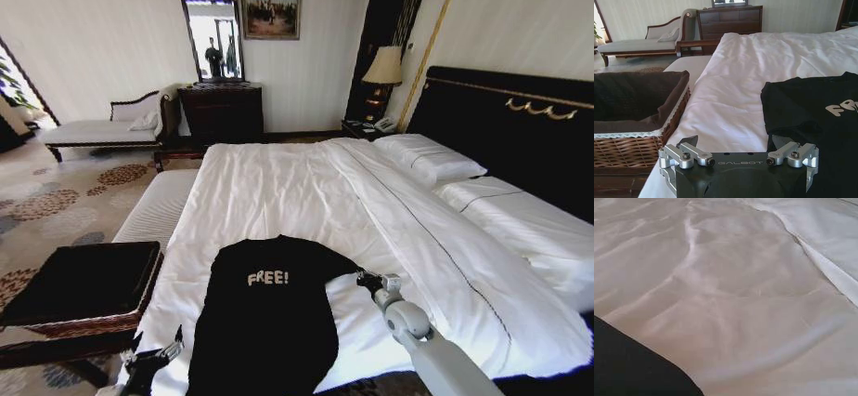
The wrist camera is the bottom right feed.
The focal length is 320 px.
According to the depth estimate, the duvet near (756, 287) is 49 centimeters from the camera.
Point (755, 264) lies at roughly 56 centimeters from the camera.
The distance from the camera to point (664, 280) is 50 centimeters.
